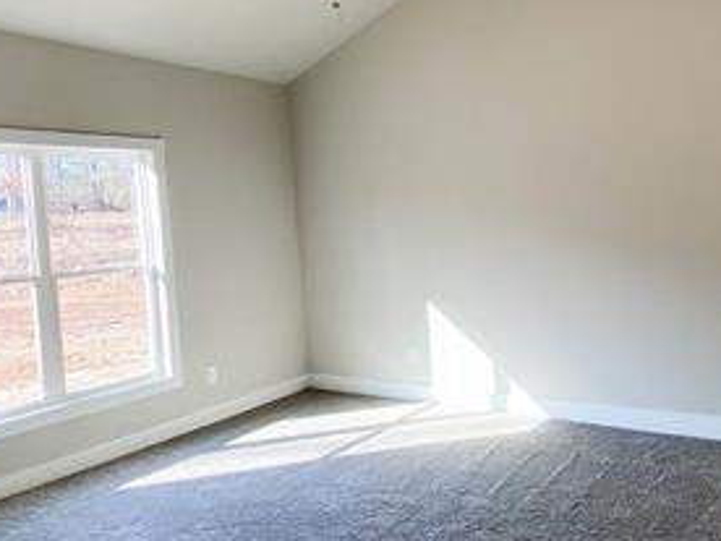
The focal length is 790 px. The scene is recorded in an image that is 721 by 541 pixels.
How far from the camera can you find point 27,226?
15.4 feet

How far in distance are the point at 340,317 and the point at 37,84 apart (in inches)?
111

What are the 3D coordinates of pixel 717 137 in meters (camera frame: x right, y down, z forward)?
(2.03, -0.77, 4.43)

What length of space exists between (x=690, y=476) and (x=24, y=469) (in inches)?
142

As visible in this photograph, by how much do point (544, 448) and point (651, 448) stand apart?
598mm

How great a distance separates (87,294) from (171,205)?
0.81 m

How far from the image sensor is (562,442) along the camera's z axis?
4733 millimetres

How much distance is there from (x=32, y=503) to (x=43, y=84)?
91.8 inches

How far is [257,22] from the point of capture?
16.9ft

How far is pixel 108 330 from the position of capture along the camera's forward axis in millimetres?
5173

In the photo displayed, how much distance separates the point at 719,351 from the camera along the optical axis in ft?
15.0

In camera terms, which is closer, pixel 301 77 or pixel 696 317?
pixel 696 317

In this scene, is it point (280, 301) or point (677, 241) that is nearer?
point (677, 241)

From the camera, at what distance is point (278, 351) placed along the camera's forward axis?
6.27m

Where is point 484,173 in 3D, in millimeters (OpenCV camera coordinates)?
(848, -668, 5352)

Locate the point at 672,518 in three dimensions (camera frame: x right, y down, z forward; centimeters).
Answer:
(140, 110, 359)

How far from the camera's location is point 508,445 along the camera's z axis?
4.76 metres

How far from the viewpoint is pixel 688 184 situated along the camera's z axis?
4545 mm

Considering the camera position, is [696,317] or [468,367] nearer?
[696,317]

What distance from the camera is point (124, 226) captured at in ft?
17.3

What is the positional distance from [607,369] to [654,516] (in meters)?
1.45
